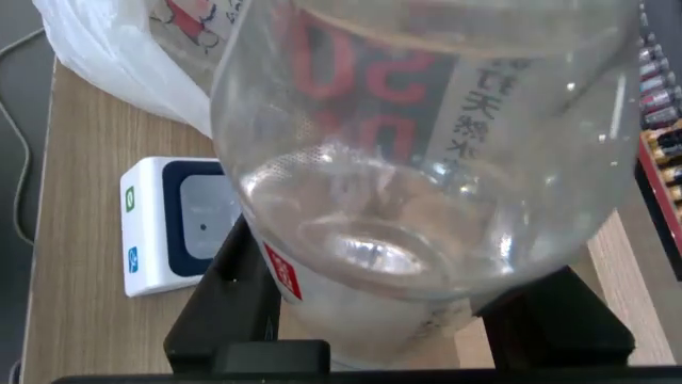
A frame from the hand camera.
The surface at (132, 109) to the surface at (54, 142), how far (centimeters)?
Answer:
approximately 7.3cm
So how far is the surface at (61, 168) from the surface at (54, 21) (centimeters)?
Answer:
approximately 12.5cm
How far does the camera sit from the surface at (99, 94) (centimeters)?
Answer:
approximately 31.9cm
The surface at (173, 88) to the surface at (99, 94), how far (centimeters)?
Answer:
approximately 7.7cm
The surface at (173, 88): more than 66cm from the lens or not? True or false?
Answer:
false
What's farther from the viewpoint: the surface at (61, 168) or the surface at (132, 109)?
Answer:
the surface at (132, 109)
